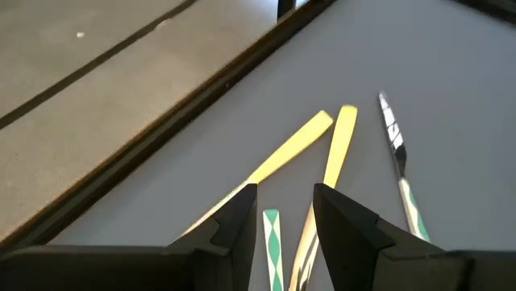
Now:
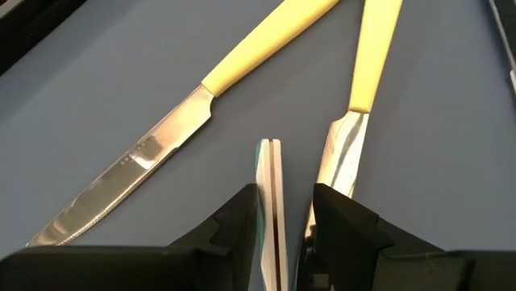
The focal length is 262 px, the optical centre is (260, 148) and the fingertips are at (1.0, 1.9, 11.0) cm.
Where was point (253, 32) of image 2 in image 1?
[278, 149]
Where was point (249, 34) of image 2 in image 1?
[276, 150]
